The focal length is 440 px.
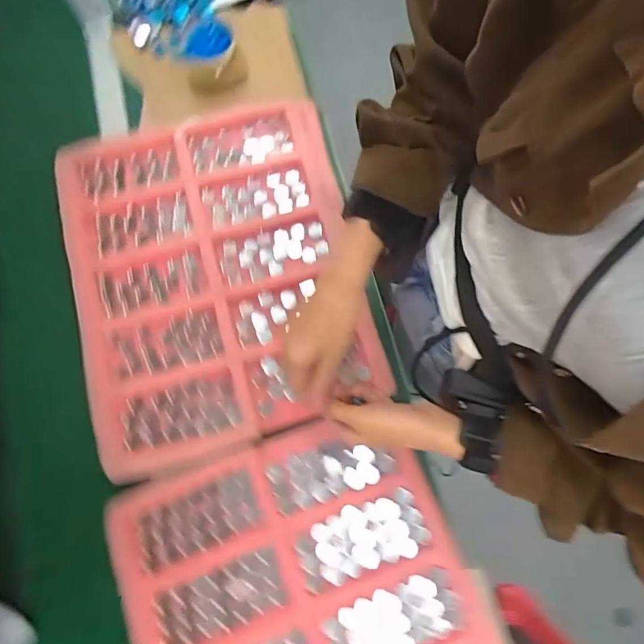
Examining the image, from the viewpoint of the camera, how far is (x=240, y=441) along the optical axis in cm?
50.3

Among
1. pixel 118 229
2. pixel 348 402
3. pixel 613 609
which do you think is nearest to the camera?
pixel 348 402

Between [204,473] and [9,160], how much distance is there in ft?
3.295

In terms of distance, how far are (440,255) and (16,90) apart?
1035 mm

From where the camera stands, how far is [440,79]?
305mm

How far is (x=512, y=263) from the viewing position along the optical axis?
31.3cm

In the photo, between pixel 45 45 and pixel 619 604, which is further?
pixel 619 604

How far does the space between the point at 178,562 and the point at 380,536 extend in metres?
0.216

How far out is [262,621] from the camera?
1.499 feet

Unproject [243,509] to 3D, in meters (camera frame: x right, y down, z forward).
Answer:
(-0.087, 0.206, 0.487)

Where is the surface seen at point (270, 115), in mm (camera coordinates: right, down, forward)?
(-72, -292, 624)

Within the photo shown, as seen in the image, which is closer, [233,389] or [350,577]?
[350,577]

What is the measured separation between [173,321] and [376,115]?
341 mm

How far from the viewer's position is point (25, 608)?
19.99 inches

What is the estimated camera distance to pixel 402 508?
48.2 cm

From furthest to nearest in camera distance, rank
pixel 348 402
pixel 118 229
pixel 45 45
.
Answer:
pixel 45 45 > pixel 118 229 > pixel 348 402

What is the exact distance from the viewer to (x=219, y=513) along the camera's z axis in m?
0.488

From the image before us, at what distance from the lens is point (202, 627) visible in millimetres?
452

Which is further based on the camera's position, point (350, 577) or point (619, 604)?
point (619, 604)

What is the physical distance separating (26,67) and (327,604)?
1117 mm

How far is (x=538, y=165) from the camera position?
21.6 cm

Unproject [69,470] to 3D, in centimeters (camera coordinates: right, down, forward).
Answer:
(-34.6, 20.4, 60.5)

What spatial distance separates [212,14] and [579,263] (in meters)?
0.773
